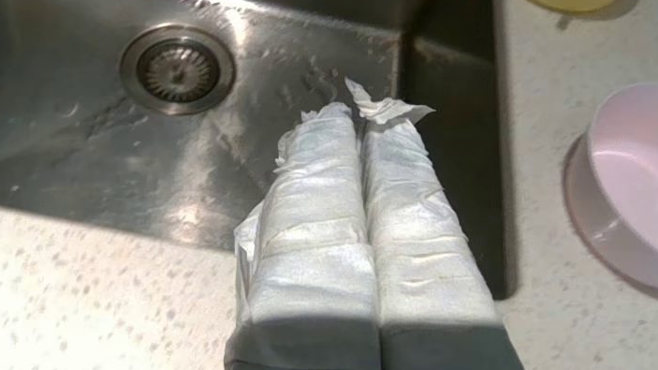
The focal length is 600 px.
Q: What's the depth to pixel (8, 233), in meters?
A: 0.277 m.
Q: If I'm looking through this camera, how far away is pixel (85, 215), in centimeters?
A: 52.5 cm.
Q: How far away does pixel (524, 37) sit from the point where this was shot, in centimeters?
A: 41.6 cm.
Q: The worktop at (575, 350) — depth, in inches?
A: 12.1 in.
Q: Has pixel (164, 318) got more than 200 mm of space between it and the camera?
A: Yes.
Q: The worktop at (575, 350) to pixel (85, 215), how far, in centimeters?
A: 40.6 cm.
